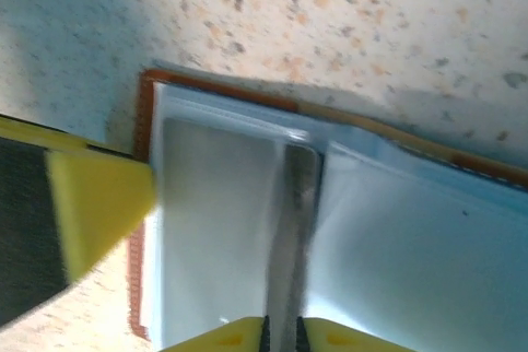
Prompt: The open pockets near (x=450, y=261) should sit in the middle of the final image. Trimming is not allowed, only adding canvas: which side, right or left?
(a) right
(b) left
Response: (a) right

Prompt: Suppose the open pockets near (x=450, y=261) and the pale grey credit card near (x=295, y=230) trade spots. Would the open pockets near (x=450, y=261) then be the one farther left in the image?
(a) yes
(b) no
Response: (a) yes

